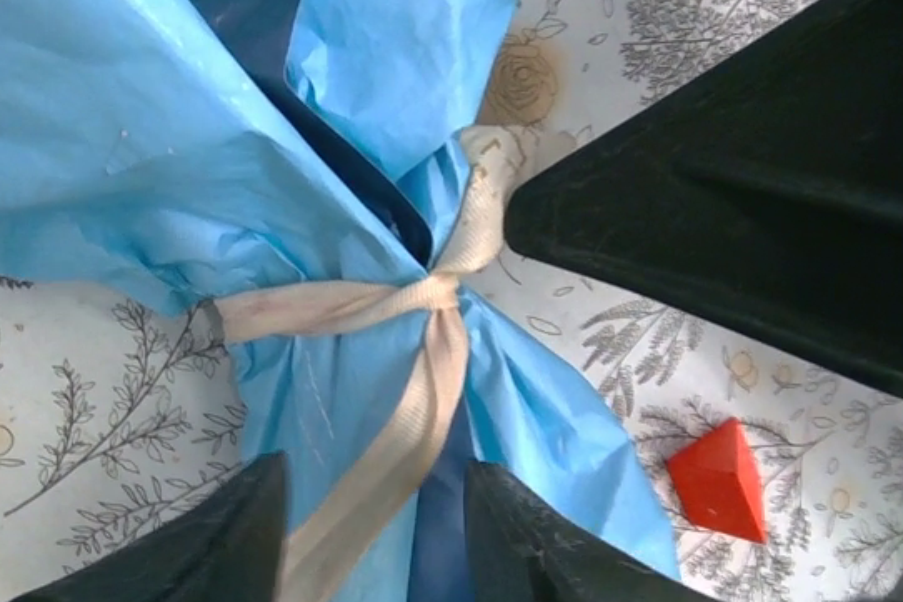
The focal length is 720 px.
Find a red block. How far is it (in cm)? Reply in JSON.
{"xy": [712, 467], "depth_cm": 23.0}
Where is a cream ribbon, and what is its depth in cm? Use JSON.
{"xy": [330, 306], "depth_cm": 15.3}
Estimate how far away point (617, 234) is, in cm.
13.2
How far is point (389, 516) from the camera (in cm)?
14.7
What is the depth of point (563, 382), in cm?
17.2
